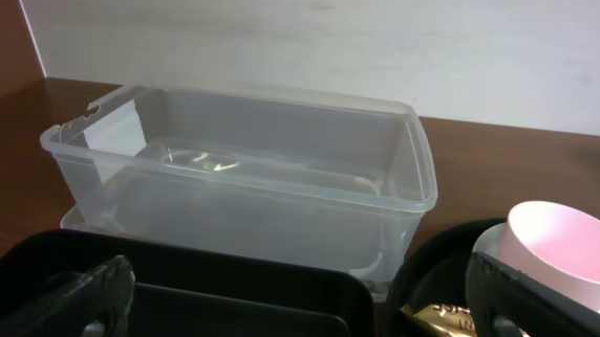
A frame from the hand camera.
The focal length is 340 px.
(1) What's the depth of the pink cup in this frame? A rough figure will do.
Solution: Around 27 centimetres
(2) Does reaching the pink cup mean moving the hand left or right?
Solution: Right
